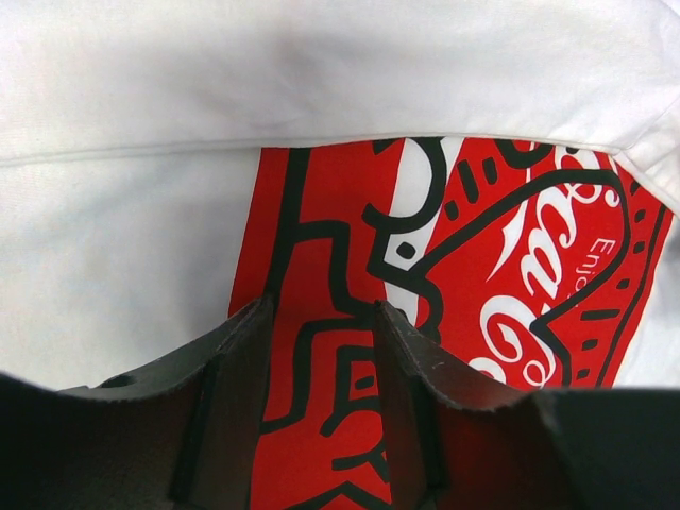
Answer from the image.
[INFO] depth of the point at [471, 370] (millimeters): 86
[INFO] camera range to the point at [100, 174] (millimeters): 120
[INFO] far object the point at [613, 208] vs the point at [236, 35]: point at [613, 208]
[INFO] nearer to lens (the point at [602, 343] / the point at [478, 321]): point at [478, 321]
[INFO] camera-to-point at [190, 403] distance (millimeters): 71
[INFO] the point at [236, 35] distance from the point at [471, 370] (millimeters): 114
